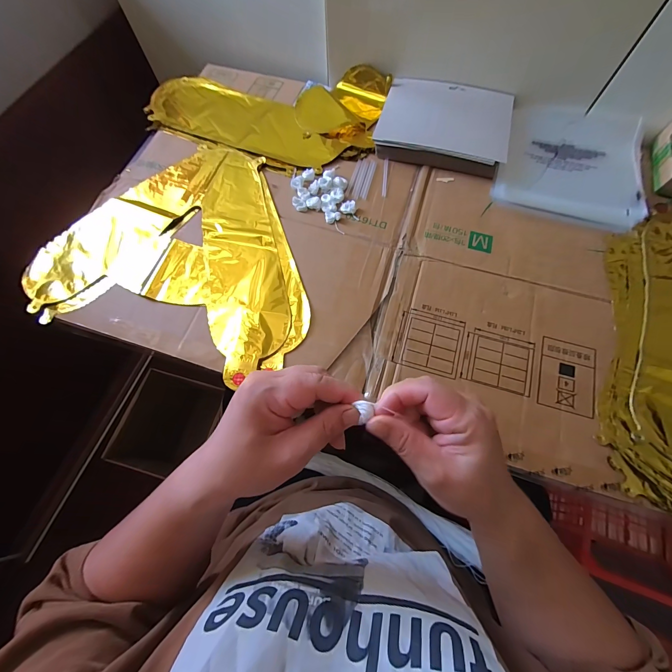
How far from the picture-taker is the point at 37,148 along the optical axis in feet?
2.252

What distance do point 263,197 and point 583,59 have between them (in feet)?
1.880

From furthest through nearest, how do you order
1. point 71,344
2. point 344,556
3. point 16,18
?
1. point 71,344
2. point 16,18
3. point 344,556

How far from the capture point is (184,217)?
19.17 inches

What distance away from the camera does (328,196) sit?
49.2 cm

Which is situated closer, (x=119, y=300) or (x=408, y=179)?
(x=119, y=300)

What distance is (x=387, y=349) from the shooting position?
0.409 meters

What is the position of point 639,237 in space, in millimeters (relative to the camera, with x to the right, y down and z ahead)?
(452, -147, 465)

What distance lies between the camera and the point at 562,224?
47.2 cm

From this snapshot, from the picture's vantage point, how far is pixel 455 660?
196 millimetres

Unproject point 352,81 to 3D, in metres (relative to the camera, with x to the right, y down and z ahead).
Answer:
(0.032, -0.489, 0.602)

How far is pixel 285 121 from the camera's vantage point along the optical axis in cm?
56.7

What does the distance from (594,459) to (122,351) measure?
140.5 cm

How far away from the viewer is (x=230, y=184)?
19.94 inches

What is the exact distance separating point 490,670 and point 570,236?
513 millimetres

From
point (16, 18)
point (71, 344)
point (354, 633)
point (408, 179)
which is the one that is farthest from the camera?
point (71, 344)

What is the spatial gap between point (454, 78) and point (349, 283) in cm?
50.0

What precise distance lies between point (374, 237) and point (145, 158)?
1.428ft

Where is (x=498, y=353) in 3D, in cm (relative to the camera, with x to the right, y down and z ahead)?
(20.9, 2.3, 40.3)

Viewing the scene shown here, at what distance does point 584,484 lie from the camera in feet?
1.154

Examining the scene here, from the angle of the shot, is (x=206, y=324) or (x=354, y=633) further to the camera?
(x=206, y=324)

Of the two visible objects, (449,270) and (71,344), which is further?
(71,344)

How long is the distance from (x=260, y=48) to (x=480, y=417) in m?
1.060
